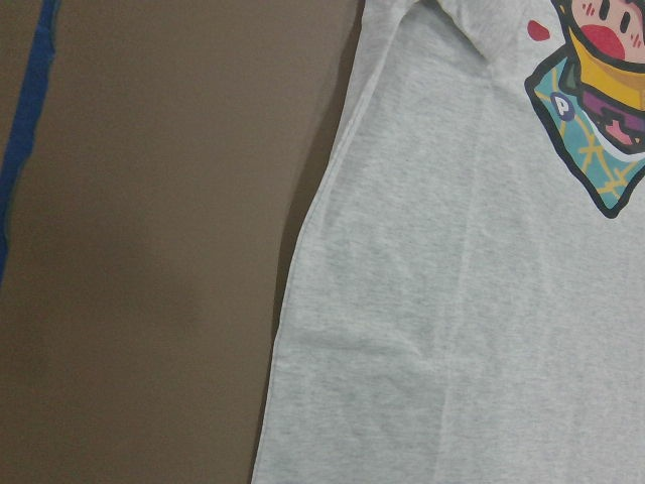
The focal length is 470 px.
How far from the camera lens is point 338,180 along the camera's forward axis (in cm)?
27.2

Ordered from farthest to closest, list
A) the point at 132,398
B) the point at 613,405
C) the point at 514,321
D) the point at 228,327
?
the point at 613,405 → the point at 514,321 → the point at 228,327 → the point at 132,398

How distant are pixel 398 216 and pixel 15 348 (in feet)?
0.684

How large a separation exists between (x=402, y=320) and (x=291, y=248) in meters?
0.083

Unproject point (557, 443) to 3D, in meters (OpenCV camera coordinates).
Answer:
(0.167, 0.141, 0.332)

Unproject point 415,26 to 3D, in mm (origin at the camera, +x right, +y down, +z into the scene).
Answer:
(60, -140, 302)

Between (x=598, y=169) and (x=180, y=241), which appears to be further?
(x=598, y=169)

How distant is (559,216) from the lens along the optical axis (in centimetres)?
34.7

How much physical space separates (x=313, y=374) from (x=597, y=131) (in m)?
0.296

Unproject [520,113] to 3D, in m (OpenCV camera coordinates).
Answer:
(0.142, -0.094, 0.336)

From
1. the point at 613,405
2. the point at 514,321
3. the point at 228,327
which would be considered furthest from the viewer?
the point at 613,405

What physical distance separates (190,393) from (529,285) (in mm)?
236

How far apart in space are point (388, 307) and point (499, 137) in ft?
0.482

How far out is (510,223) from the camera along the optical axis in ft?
1.068

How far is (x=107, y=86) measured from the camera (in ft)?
0.737

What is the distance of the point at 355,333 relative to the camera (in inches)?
10.58

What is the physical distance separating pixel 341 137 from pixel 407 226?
6.9cm

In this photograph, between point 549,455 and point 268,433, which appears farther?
point 549,455

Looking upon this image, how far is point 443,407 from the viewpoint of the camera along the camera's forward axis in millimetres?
293

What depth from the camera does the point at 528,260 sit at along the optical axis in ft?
1.082

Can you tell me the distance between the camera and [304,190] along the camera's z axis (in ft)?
0.866

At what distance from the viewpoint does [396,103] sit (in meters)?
0.292

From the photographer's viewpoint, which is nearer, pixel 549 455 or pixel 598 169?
pixel 549 455
